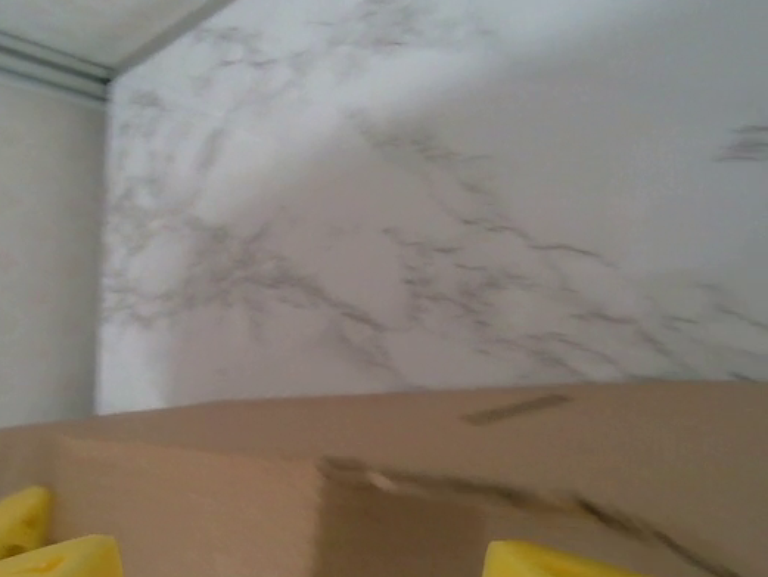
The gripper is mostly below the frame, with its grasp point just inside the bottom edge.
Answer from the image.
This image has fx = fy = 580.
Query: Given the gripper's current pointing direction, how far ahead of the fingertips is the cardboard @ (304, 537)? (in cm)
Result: 1.9 cm
